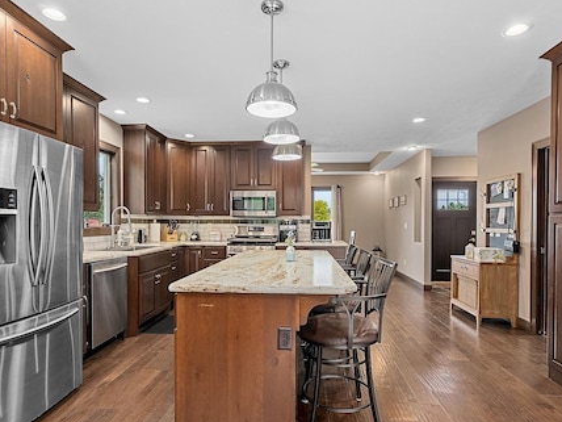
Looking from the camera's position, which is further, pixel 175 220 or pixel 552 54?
pixel 175 220

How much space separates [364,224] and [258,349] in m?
8.35

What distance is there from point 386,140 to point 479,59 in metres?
2.96

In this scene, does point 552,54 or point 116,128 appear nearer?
point 552,54

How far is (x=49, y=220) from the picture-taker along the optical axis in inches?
96.2

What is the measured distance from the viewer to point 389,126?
5.28 m

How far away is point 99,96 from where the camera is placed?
406cm

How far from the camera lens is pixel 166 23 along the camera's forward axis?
2.62 meters

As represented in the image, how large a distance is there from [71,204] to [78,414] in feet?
4.46

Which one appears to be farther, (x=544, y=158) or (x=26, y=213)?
(x=544, y=158)

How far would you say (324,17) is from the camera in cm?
252

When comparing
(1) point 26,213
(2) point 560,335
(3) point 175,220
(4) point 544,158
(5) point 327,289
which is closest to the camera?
(5) point 327,289

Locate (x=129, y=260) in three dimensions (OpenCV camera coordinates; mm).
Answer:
(-1614, 535, 4175)

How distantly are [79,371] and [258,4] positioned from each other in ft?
8.93

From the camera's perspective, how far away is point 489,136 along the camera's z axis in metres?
5.33

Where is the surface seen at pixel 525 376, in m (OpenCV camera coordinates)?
(1.94, 1.31, 3.07)

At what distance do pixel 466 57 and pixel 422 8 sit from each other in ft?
2.91

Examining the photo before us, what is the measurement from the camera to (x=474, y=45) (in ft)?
9.48

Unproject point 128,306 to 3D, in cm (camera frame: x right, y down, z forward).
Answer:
(-162, 102, 415)

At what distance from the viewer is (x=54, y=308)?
2463 mm

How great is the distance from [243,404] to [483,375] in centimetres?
215

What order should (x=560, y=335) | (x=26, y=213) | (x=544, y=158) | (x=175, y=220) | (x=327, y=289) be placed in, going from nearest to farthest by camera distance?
(x=327, y=289) < (x=26, y=213) < (x=560, y=335) < (x=544, y=158) < (x=175, y=220)

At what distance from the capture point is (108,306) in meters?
3.73
